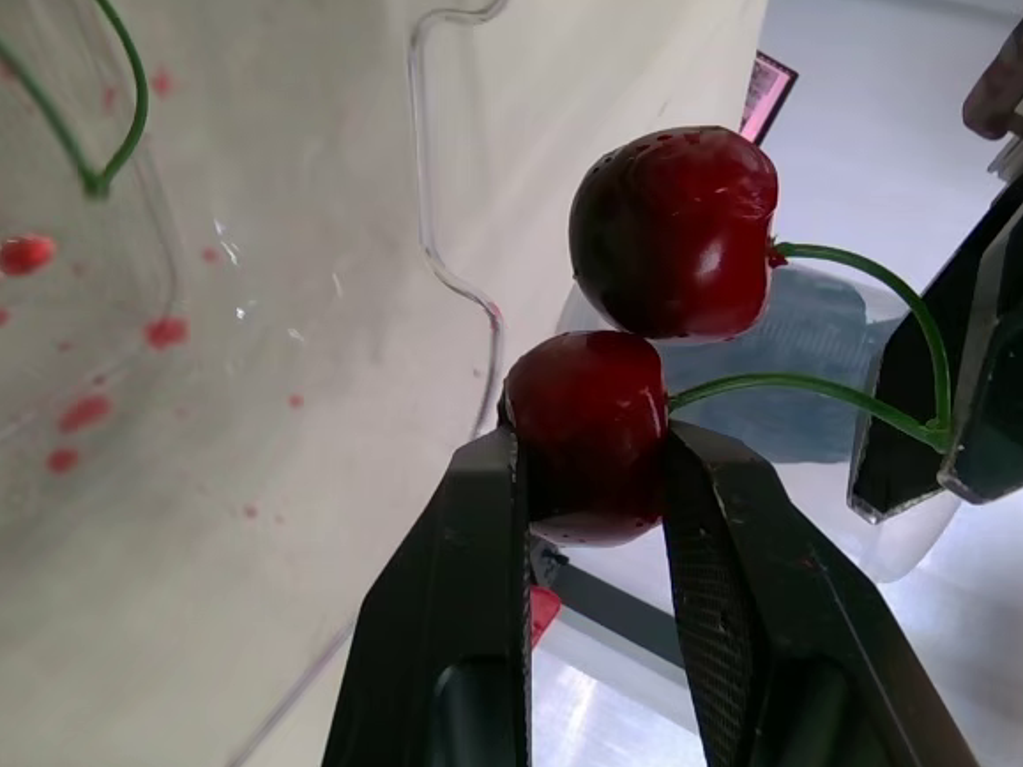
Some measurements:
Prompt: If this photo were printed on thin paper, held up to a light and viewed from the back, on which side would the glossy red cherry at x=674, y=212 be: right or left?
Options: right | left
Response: left

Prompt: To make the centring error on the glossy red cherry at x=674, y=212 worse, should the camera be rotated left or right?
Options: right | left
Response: left

